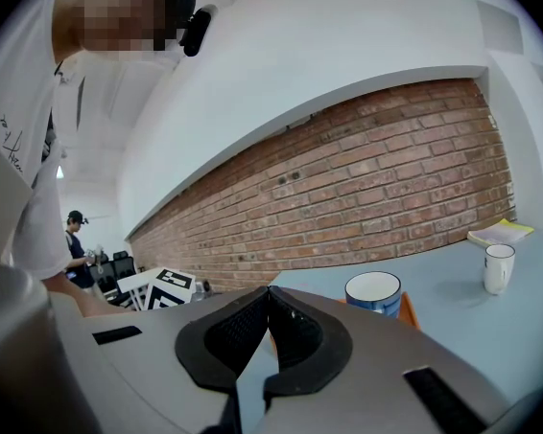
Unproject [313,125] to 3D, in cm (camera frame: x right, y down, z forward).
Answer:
(18.6, -40.1, 56.9)

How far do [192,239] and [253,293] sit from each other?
1206 millimetres

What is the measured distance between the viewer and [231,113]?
1.998ft

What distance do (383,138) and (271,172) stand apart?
1.659 feet

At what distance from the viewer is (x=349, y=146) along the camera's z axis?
51.4 cm

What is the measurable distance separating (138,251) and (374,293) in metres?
3.594

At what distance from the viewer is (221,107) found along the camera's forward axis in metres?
0.638

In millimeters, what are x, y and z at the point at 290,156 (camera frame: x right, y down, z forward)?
(87, -278, 639)

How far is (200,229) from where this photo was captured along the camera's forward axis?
102.4 cm

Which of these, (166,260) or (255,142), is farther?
(166,260)

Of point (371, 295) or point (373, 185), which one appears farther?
point (373, 185)

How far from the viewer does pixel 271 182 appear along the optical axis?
0.702 metres

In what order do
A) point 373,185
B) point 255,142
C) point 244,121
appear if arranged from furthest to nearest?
point 255,142
point 244,121
point 373,185

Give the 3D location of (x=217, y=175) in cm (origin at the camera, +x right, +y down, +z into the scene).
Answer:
(-34.5, -26.4, 87.5)

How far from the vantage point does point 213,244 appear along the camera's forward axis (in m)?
0.971

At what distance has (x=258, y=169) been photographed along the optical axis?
2.379 feet

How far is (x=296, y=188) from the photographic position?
2.111ft

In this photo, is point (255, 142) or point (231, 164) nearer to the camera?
point (255, 142)

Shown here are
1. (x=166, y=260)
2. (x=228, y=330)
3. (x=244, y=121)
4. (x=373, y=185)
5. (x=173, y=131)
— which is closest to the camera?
(x=228, y=330)

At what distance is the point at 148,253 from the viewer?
1.886m

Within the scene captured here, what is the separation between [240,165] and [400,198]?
77.3 centimetres

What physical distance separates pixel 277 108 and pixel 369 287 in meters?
0.631

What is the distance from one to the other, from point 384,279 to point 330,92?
0.579 metres
